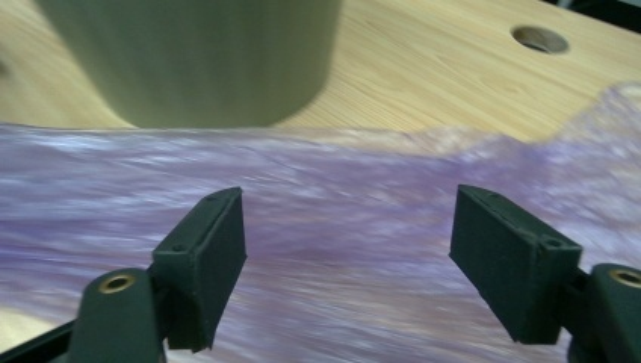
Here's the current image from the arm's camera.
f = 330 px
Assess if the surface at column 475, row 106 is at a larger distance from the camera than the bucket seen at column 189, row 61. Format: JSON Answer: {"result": true}
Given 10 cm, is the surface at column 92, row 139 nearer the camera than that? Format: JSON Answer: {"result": false}
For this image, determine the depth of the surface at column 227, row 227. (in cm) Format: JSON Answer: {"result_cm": 8.4}
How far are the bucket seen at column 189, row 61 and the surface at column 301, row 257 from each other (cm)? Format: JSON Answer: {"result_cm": 10.6}
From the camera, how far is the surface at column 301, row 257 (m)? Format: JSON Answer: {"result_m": 0.149}
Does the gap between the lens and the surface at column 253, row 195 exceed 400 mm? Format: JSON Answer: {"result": false}
